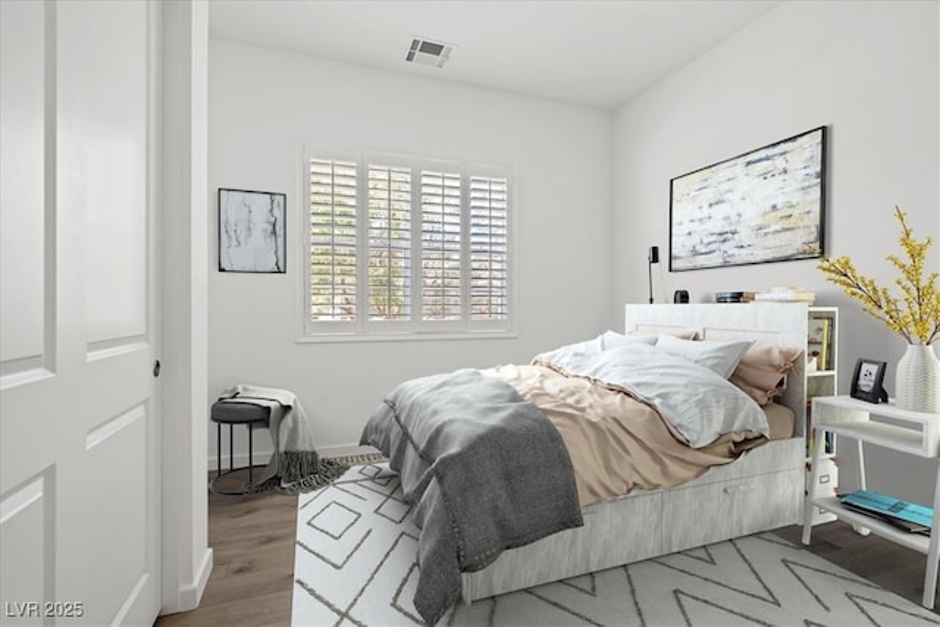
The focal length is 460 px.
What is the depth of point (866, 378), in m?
2.209
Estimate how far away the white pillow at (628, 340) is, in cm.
310.0
